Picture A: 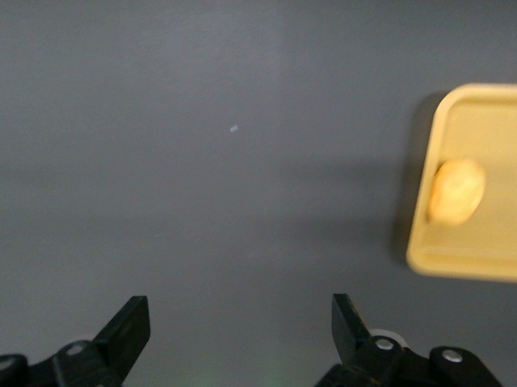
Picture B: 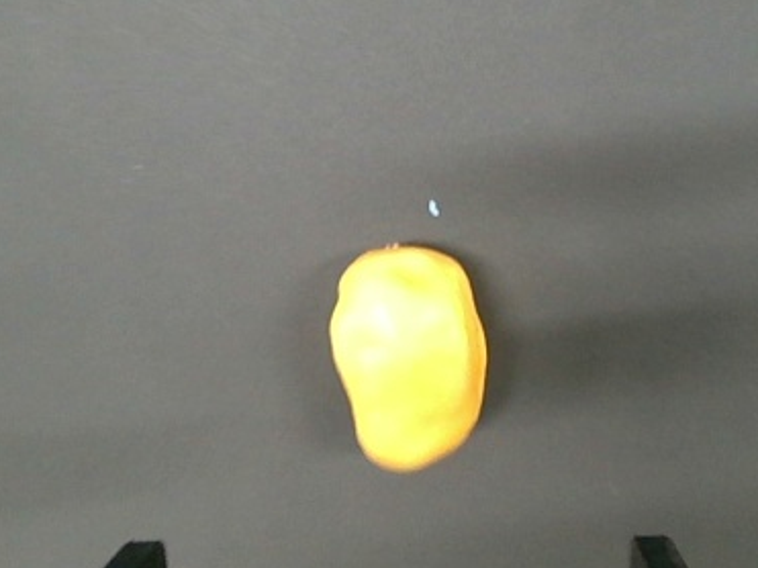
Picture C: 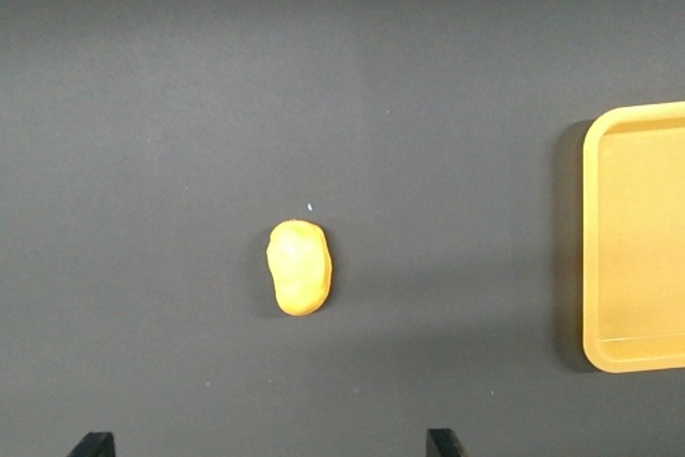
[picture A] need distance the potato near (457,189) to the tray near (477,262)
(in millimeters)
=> ~143 millimetres.
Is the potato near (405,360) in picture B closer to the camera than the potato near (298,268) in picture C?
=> Yes.
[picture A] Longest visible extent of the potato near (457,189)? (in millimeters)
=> ~90 millimetres.
